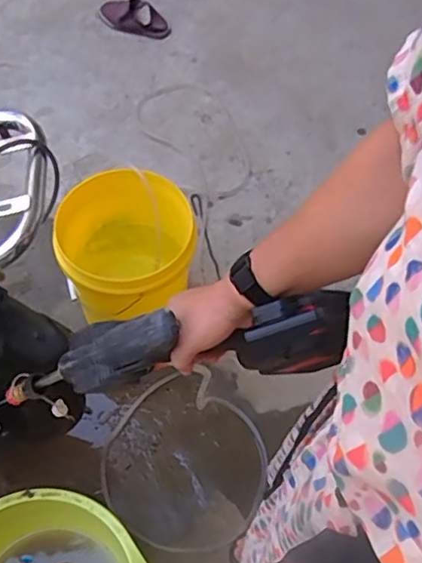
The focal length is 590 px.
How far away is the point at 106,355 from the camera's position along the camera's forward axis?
2.104ft

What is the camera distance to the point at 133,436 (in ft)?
4.409

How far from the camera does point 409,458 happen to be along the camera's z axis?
26.5 centimetres

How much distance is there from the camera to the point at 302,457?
463 mm

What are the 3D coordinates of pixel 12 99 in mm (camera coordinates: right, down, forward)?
(-648, -564, 2010)

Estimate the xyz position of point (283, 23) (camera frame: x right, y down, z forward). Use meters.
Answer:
(0.232, -0.841, 2.252)

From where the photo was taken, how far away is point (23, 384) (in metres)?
0.811

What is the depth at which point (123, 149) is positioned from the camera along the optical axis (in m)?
1.903

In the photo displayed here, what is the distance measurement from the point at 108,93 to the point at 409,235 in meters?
1.894

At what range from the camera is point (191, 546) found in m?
1.206

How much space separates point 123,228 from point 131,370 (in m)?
0.884

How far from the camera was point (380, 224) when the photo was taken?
1.533ft

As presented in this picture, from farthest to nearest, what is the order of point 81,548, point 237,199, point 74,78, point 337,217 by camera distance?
point 74,78 → point 237,199 → point 81,548 → point 337,217

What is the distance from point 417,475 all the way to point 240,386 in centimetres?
119.6

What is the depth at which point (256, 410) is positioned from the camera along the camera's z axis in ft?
4.662

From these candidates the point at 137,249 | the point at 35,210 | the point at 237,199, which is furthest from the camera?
the point at 237,199

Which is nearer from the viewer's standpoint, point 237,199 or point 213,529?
point 213,529

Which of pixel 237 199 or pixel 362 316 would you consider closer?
pixel 362 316

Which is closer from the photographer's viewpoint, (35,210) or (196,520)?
(35,210)

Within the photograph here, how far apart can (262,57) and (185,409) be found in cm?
127.9

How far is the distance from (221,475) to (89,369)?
30.15 inches

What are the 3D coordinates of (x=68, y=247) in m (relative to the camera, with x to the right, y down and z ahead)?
(-0.339, -0.070, 1.415)

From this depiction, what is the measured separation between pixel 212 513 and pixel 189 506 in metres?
0.054
